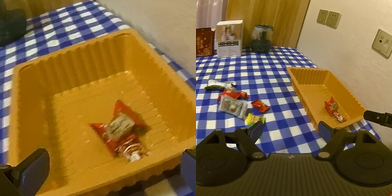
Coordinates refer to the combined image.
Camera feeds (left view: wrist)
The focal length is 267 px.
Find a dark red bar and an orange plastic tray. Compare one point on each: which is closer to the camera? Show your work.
Dark red bar: pixel (132, 149), depth: about 30.1 cm
Orange plastic tray: pixel (16, 93), depth: about 35.8 cm
Comparison: 30.1 < 35.8
Closer: dark red bar
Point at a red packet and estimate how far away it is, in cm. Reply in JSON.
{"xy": [119, 125], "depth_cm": 31.8}
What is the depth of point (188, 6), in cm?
34.9
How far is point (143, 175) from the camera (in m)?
0.257
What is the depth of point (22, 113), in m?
0.335
